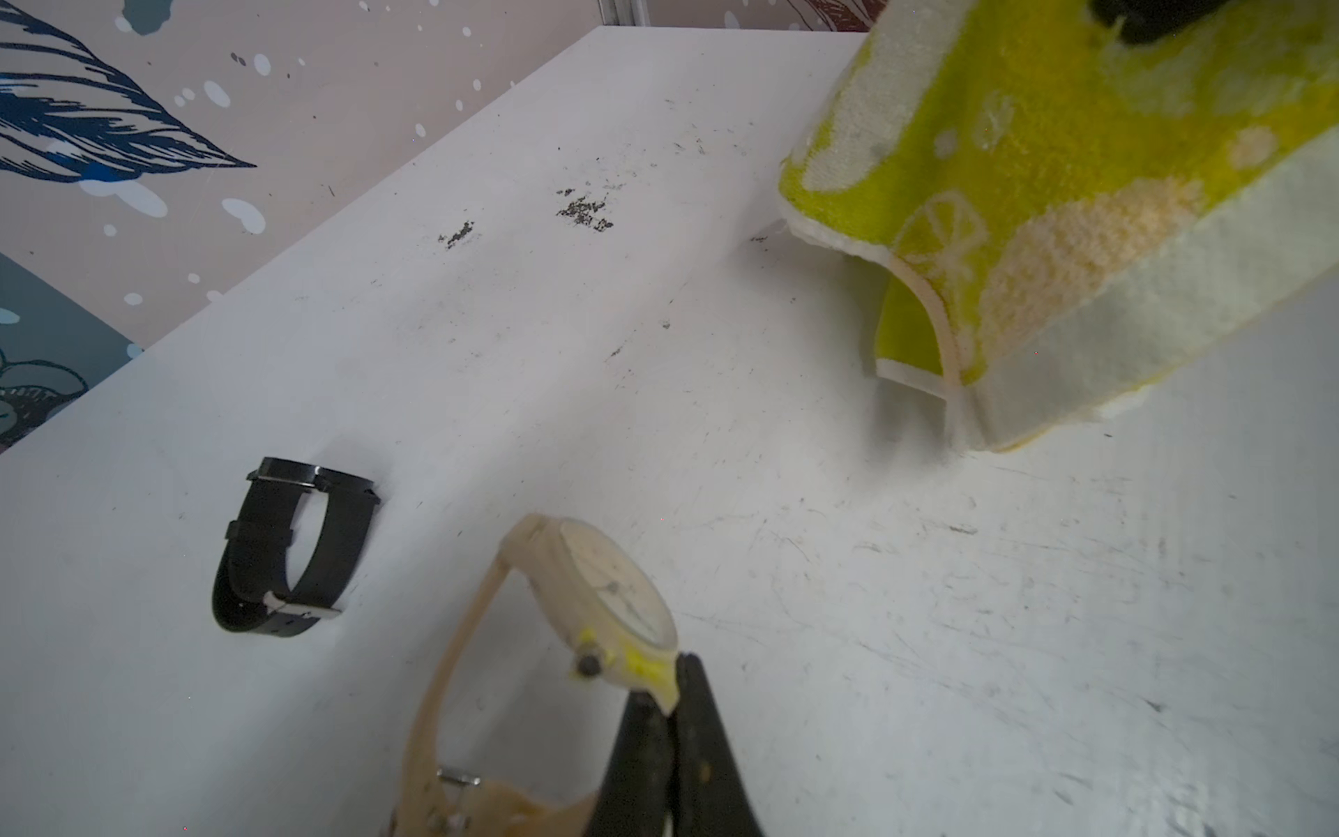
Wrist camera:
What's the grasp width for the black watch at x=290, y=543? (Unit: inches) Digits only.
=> 2.1
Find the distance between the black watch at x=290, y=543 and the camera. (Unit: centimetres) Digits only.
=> 20.7
